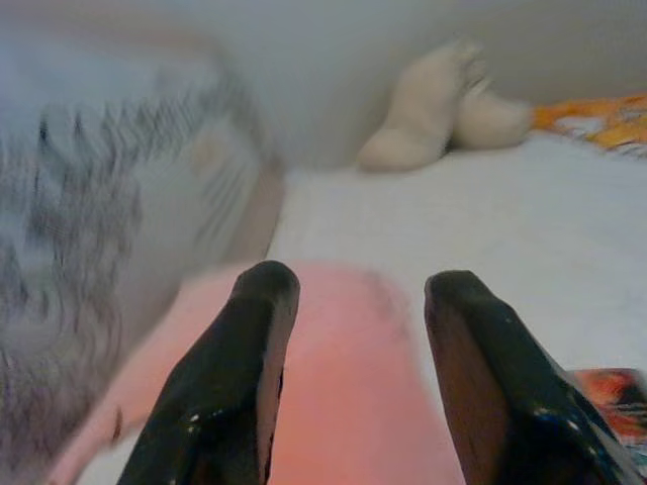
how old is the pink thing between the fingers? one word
Unknown
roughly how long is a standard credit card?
A standard credit card is about 8.6 cm long.
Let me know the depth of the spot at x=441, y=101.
104.5 centimetres.
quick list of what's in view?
Gripper fingers, pink item, white surface, beige lumpy object, orange patterned item, grey-and-white patterned material, small red-and-black item
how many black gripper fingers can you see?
There are two black gripper fingers.
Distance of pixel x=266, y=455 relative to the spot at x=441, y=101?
109.5 centimetres.
